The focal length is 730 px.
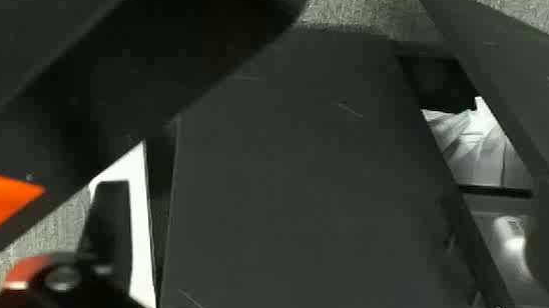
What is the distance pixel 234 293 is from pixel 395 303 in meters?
0.143

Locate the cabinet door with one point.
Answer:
(547, 88)

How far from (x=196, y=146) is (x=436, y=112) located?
1.657ft

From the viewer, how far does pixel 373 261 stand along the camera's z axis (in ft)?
2.361

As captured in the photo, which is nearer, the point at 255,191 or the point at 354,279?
the point at 354,279

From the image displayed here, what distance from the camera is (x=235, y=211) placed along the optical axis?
763 mm

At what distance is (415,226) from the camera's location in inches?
30.55

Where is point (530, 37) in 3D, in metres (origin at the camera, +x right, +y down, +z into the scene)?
(0.391, -0.181, 1.171)

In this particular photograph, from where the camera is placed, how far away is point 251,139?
891 millimetres

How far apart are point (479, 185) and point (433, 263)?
0.915 feet

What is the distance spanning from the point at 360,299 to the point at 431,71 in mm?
658

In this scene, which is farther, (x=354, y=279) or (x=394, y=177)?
(x=394, y=177)

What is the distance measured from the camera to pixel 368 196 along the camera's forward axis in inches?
32.19

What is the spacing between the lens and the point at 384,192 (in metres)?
0.825

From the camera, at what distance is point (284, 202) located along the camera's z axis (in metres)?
0.788

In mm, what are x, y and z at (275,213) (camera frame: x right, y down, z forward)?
(-1, 62, 768)

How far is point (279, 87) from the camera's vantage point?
40.33 inches
